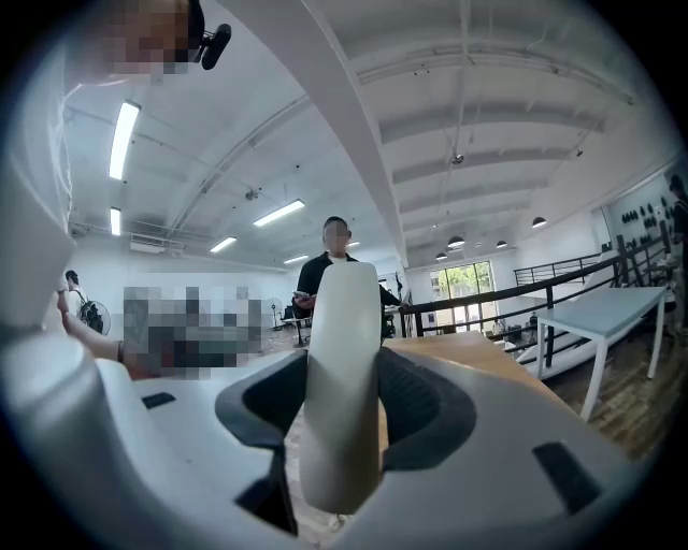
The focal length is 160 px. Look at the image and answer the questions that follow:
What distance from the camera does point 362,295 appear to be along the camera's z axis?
0.112 metres

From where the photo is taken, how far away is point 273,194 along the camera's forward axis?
3.299m

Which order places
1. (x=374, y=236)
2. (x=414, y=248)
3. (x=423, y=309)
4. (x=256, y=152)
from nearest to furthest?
(x=423, y=309) → (x=256, y=152) → (x=374, y=236) → (x=414, y=248)

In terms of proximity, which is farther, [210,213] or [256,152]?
[210,213]

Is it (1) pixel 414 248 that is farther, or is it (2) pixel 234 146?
(1) pixel 414 248

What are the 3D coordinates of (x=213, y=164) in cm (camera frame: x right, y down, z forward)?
(-207.7, -172.9, 188.1)

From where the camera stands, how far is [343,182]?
3.276 metres

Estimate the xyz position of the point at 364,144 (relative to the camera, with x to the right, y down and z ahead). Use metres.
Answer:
(0.141, -0.852, 0.904)

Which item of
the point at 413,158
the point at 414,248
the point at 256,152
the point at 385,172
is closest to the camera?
the point at 385,172

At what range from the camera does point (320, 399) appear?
85 millimetres

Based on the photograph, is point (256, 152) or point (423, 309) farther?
point (256, 152)

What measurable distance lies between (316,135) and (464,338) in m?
3.088

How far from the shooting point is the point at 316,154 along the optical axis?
2417 millimetres

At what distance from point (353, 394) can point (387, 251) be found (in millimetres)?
6040

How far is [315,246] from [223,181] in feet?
12.288

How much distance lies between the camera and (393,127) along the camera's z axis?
199.4 cm

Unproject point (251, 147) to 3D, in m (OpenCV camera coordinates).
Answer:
(-1.345, -1.824, 1.818)

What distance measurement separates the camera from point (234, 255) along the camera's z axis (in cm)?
494.4

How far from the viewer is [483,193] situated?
137.04 inches

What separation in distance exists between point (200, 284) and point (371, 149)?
221.66 inches

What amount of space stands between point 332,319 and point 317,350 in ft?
0.074

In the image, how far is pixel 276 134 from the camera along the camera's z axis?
1.863 m

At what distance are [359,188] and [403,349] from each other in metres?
3.576
